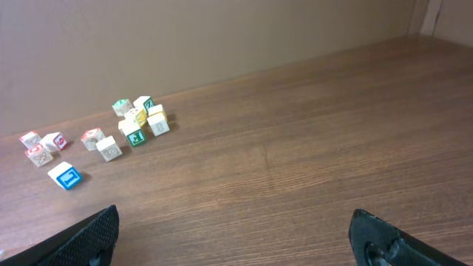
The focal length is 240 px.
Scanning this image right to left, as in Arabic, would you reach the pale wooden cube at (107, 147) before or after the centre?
After
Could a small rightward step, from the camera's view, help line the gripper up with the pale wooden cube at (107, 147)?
No
